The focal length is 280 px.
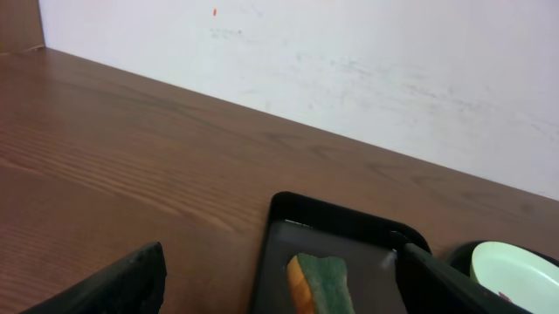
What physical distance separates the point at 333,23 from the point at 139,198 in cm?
45.8

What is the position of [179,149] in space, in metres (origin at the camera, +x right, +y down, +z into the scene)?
(-0.152, -0.012, 0.421)

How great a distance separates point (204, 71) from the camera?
61.5 cm

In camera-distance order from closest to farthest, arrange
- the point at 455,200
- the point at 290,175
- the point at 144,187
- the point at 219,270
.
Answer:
the point at 219,270
the point at 144,187
the point at 290,175
the point at 455,200

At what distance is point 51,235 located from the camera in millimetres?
256

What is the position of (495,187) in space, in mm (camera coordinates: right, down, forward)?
(471, 65, 619)

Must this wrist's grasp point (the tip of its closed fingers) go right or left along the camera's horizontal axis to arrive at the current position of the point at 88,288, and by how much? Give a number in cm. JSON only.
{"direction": "left", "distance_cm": 4.2}

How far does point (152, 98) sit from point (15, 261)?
0.369 meters

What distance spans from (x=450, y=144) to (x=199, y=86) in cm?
56.5

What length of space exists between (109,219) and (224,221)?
118mm

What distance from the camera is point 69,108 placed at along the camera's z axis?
0.436 m

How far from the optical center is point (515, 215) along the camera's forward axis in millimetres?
528

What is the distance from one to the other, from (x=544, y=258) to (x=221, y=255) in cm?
43.8

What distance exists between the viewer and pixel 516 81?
0.539 m

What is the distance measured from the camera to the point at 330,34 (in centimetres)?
55.0

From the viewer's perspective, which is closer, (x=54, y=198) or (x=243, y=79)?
(x=54, y=198)

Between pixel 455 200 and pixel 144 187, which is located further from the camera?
pixel 455 200

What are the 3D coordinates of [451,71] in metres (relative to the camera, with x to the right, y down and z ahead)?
(0.329, -0.168, 0.546)

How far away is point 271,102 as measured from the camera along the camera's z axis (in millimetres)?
622

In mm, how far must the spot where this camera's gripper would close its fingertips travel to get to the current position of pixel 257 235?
235

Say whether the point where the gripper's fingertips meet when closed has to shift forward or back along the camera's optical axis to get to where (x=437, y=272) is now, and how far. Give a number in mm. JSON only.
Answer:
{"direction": "back", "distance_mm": 22}

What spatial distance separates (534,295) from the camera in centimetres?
34.7

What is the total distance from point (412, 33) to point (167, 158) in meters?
0.487

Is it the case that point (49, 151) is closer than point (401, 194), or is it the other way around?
point (49, 151)

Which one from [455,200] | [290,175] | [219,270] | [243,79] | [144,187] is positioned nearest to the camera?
[219,270]

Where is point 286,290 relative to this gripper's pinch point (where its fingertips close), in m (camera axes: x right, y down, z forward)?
(0.006, 0.094, 0.175)

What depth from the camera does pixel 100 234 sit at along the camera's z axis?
27.0 cm
